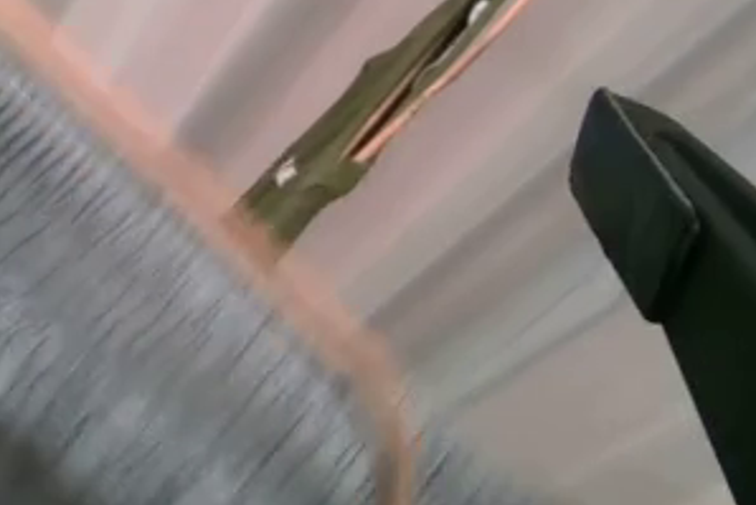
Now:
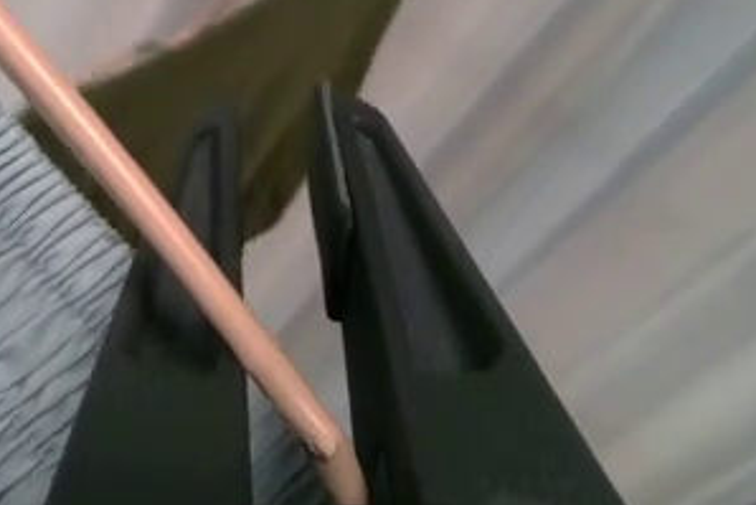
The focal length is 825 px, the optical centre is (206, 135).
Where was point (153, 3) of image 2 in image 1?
out of view
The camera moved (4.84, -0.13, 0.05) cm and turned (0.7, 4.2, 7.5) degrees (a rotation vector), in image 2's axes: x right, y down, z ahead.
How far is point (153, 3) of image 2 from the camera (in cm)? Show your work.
Match in image 1: out of view, so can't triangulate
Depth by eye ≈ 127.1 cm
